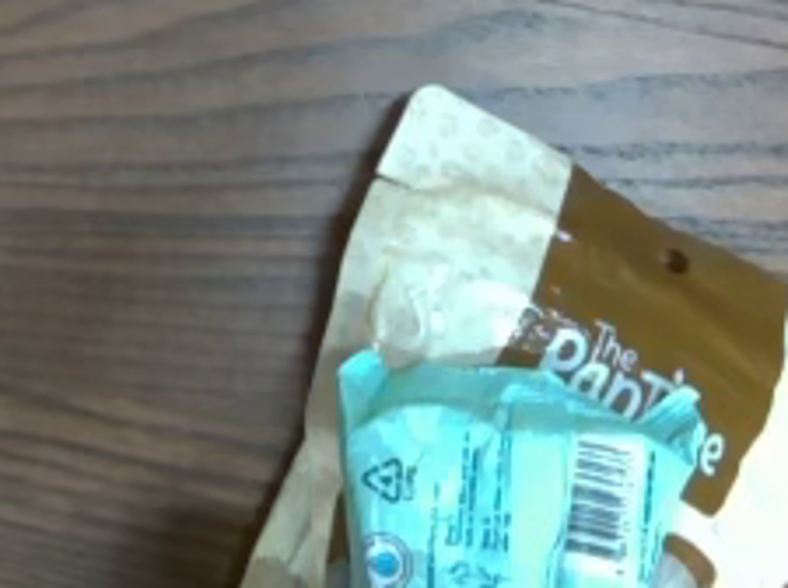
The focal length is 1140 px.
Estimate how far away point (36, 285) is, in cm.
29.7
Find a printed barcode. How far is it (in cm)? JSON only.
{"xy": [607, 467], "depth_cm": 24.4}
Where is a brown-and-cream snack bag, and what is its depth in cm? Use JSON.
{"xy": [506, 271], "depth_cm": 26.2}
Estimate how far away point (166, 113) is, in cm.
29.7
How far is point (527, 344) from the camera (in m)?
0.26
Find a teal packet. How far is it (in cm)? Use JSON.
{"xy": [513, 488], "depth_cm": 24.3}
